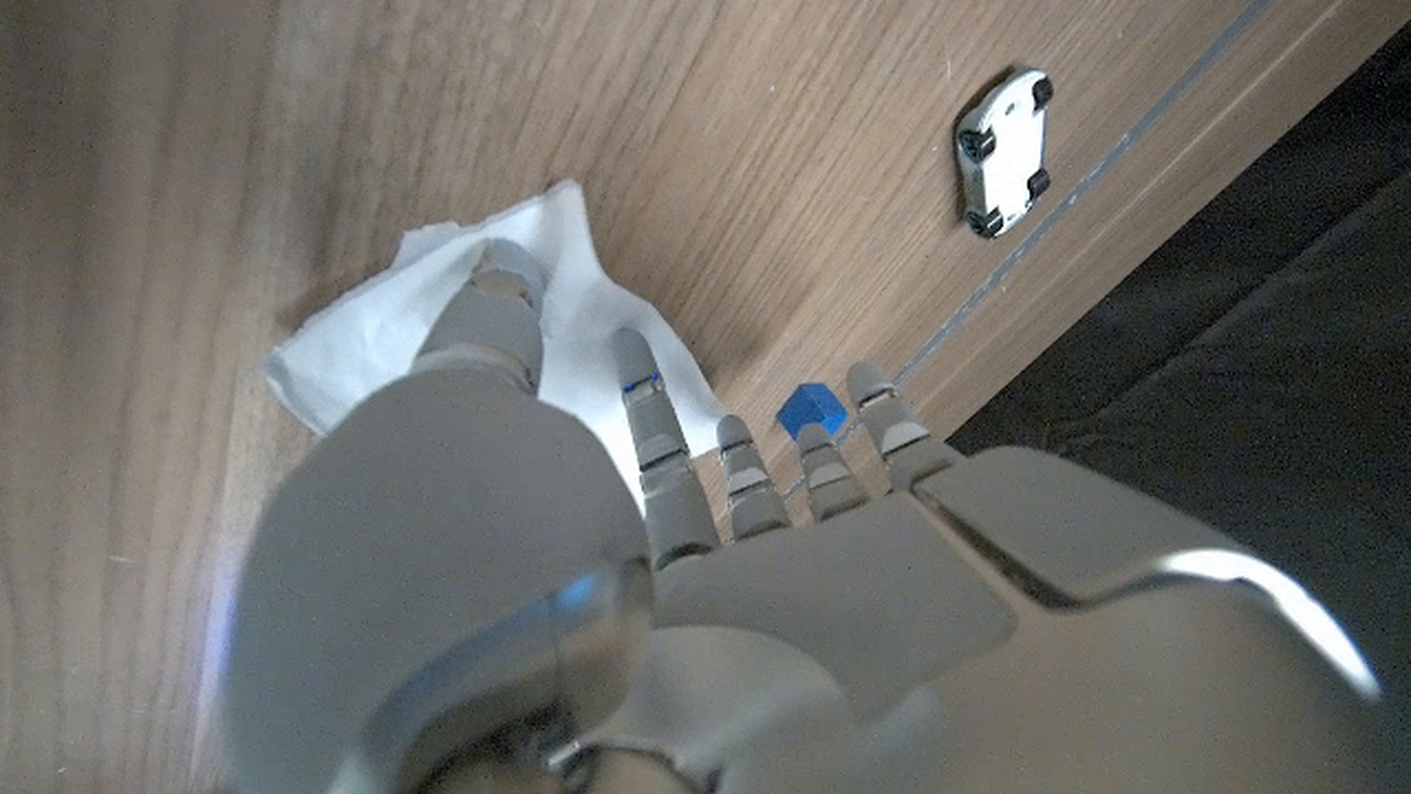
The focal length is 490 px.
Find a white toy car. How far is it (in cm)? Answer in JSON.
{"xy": [1004, 146], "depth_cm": 17.2}
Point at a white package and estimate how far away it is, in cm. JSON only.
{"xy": [400, 331], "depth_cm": 11.5}
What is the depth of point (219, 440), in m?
0.115
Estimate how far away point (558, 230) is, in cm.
11.9
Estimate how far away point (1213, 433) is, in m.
0.448
